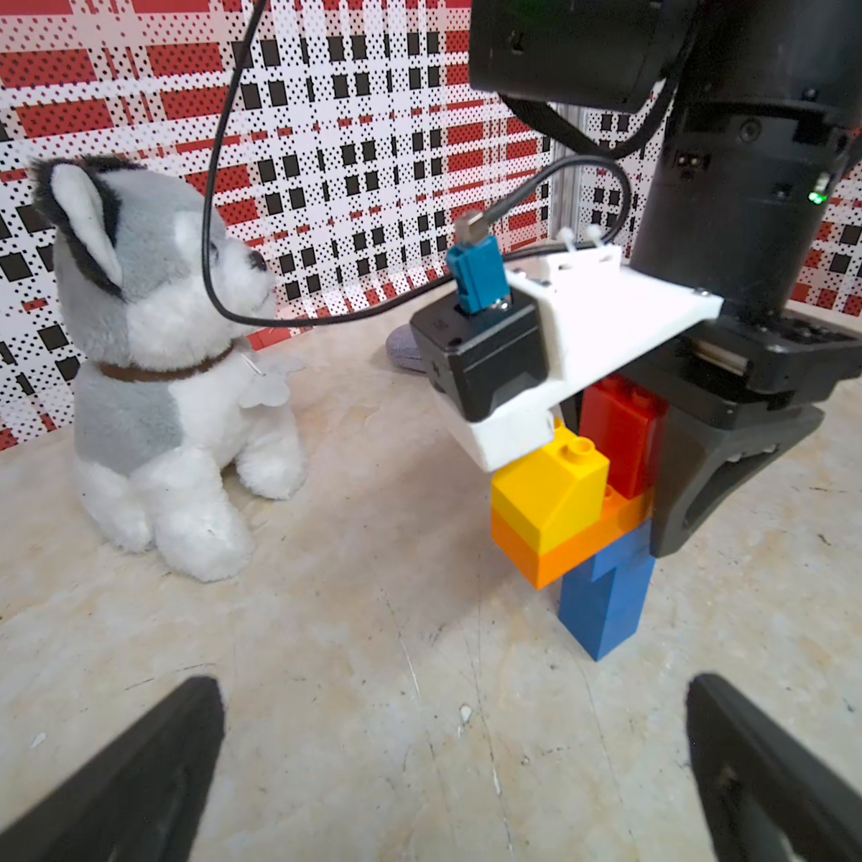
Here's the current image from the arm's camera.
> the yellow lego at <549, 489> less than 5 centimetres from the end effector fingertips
No
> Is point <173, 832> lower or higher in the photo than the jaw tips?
Lower
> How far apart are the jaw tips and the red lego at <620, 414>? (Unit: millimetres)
Approximately 130 millimetres
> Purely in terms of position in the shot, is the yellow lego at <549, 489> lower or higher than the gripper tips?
Higher
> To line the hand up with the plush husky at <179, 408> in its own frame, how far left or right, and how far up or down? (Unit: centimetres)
Left 16.4 centimetres; down 3.7 centimetres
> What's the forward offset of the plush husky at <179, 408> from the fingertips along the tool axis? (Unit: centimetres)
Approximately 20.7 centimetres
